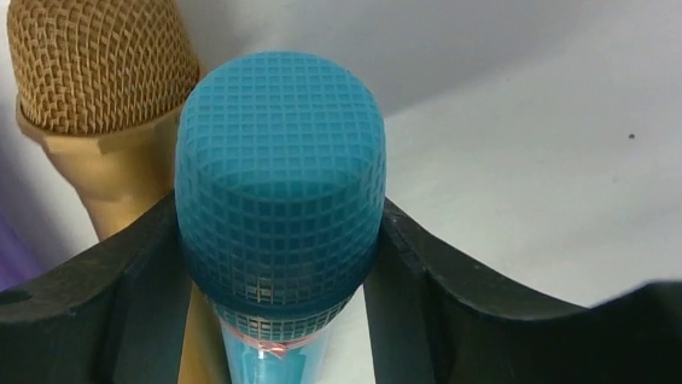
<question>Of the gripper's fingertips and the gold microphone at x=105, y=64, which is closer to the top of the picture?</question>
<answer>The gold microphone at x=105, y=64 is nearer the top of the picture than the gripper's fingertips.</answer>
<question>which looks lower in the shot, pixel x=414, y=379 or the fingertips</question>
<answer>Pixel x=414, y=379 is lower in the shot.</answer>
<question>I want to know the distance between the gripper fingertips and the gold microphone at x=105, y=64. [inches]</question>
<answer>Around 2.3 in, I'd say.</answer>
